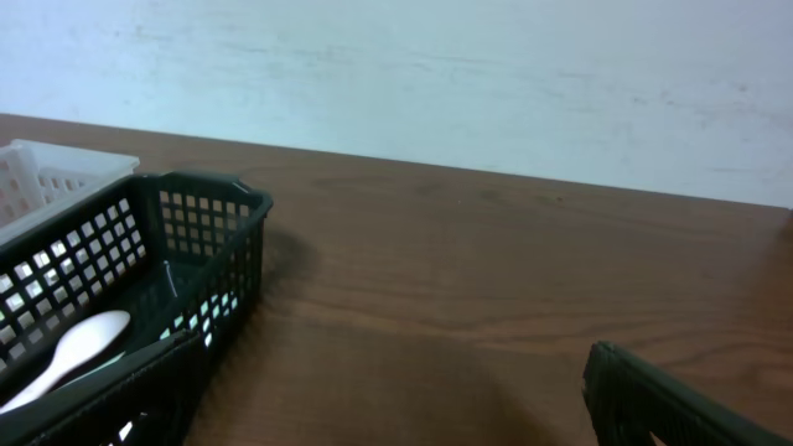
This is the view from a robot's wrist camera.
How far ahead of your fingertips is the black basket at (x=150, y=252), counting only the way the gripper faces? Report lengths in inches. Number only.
9.3
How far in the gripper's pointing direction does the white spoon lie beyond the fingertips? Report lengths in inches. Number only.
5.8
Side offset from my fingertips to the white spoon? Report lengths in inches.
left: 8.4
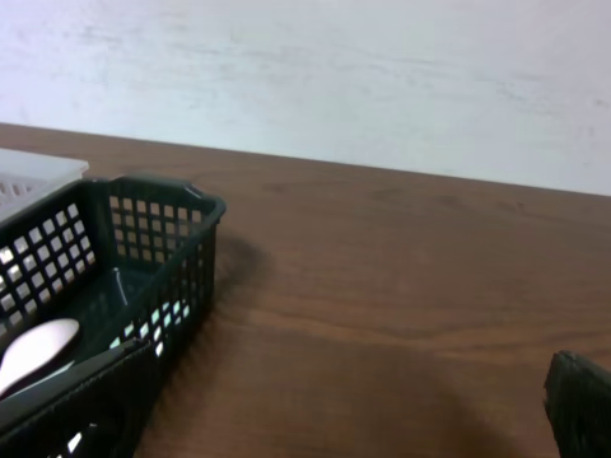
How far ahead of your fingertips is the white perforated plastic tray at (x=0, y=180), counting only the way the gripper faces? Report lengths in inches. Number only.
10.4
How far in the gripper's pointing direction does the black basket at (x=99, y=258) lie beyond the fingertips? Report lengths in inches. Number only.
9.2
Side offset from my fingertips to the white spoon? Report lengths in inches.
left: 8.4
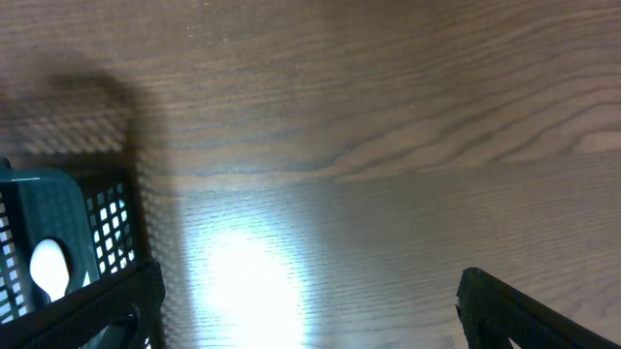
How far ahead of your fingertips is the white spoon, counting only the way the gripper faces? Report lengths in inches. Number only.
6.2
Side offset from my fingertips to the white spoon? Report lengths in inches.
left: 9.6
